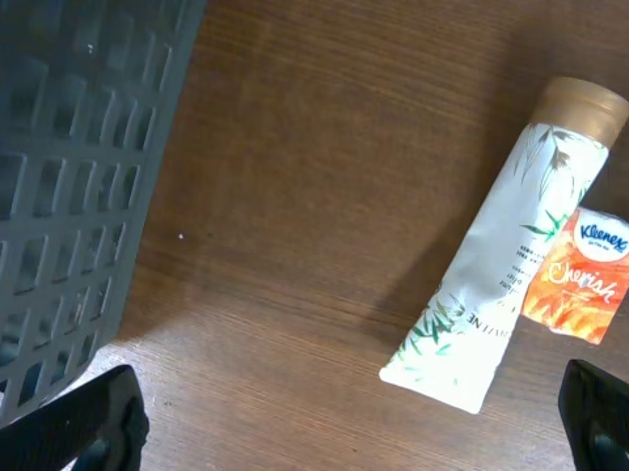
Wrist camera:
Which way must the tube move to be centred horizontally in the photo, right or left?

Left

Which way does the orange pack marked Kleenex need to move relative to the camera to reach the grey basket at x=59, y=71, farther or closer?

Closer

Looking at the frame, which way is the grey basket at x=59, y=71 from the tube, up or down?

Up

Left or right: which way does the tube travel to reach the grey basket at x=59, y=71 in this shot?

Left

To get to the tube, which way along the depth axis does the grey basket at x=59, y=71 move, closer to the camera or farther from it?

Farther

